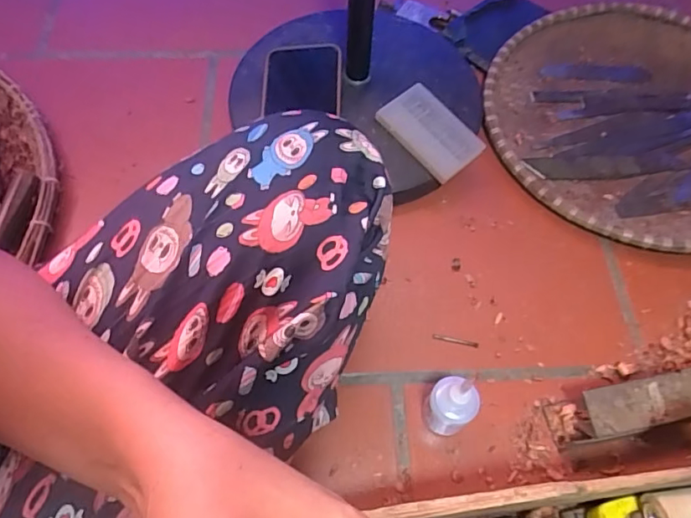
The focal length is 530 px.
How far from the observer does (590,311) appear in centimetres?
48.3

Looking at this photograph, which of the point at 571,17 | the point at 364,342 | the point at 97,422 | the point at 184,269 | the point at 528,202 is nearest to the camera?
the point at 97,422

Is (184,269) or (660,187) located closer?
(184,269)

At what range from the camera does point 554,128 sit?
58.0cm

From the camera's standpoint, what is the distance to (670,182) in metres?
0.543

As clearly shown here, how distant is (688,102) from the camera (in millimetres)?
594

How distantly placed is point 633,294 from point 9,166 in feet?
2.034

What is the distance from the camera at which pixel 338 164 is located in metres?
0.341

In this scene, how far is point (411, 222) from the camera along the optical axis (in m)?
0.528

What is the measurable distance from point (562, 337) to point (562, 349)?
0.037ft

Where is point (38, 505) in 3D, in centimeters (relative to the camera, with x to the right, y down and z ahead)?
(-15.8, 12.7, 27.4)

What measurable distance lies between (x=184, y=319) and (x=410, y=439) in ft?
0.753

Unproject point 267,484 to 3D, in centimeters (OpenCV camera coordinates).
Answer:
(-2.8, 8.0, 18.8)

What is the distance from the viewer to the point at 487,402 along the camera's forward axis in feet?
1.464

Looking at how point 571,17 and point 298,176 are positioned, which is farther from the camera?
point 571,17

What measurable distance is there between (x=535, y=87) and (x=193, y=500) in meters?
0.575

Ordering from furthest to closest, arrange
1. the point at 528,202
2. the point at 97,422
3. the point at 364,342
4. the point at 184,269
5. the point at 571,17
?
the point at 571,17 → the point at 528,202 → the point at 364,342 → the point at 184,269 → the point at 97,422

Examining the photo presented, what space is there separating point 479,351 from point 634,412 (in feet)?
0.410

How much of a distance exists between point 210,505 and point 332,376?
0.178m

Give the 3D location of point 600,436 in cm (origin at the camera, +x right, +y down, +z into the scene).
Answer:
(18.9, 13.2, 39.6)

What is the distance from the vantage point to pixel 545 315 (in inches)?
18.90

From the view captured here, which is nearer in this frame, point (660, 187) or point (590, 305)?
point (590, 305)

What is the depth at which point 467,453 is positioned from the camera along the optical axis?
42.7cm
